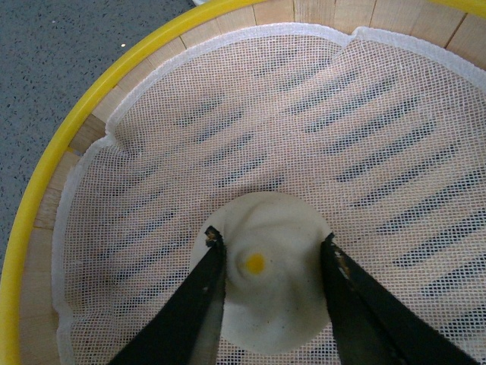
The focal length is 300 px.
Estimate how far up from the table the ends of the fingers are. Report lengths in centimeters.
I'd estimate 6.3cm.
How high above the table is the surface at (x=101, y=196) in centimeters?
It's 4.2cm up.
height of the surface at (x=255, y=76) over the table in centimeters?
Its height is 3.7cm.
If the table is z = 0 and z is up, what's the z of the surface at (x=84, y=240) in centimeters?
Its height is 4.4cm.
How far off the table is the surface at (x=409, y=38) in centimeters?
It's 4.9cm up.
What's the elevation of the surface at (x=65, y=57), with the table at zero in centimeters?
It's 0.0cm up.
